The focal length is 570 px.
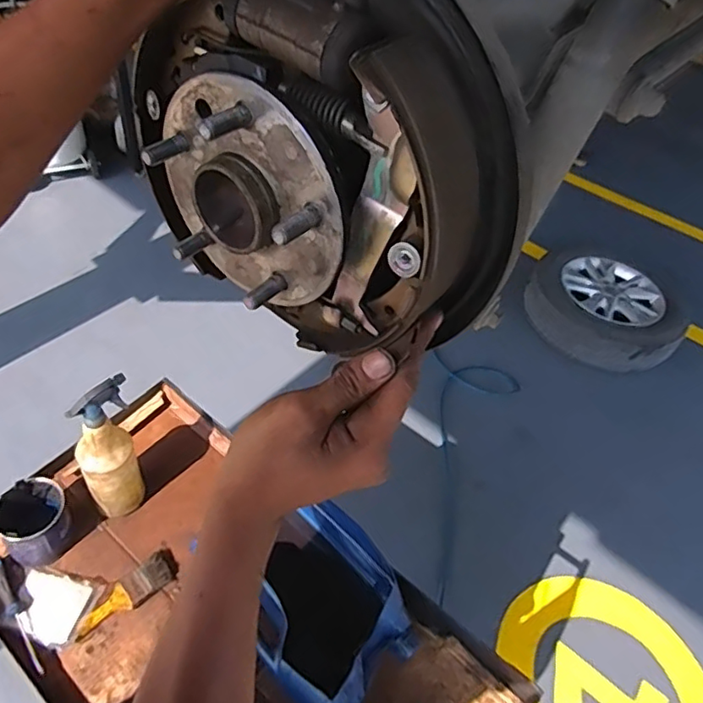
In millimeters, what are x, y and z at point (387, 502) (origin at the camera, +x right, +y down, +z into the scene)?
(128, 577, 2316)

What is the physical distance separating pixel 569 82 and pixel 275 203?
0.262m

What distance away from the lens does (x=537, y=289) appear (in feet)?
8.241

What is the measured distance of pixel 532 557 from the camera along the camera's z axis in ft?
6.424

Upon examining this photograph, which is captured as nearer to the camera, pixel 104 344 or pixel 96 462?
pixel 96 462

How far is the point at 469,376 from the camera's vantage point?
2.215m

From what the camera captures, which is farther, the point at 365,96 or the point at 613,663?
the point at 613,663

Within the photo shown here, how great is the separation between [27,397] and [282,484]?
2011mm

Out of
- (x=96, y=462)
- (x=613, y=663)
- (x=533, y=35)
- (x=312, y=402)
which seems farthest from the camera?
(x=613, y=663)

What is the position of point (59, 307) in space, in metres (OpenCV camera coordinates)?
(-1.178, -0.180, 2.195)

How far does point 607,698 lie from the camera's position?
167.3 cm

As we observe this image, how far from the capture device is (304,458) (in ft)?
1.087

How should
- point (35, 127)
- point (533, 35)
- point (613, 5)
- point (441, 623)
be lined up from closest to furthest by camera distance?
point (35, 127)
point (613, 5)
point (533, 35)
point (441, 623)

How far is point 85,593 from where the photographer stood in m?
0.871

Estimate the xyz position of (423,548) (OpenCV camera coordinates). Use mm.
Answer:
(251, 708, 2191)

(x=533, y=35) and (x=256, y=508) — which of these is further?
(x=533, y=35)

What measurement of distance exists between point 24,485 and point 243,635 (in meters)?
0.704

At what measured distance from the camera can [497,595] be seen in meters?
1.971

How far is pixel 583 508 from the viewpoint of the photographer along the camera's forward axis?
1.974 metres

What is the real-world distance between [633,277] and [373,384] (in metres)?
2.609

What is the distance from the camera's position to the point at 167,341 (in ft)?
7.216

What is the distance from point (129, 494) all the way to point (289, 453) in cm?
69.7

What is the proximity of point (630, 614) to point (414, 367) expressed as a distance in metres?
1.813
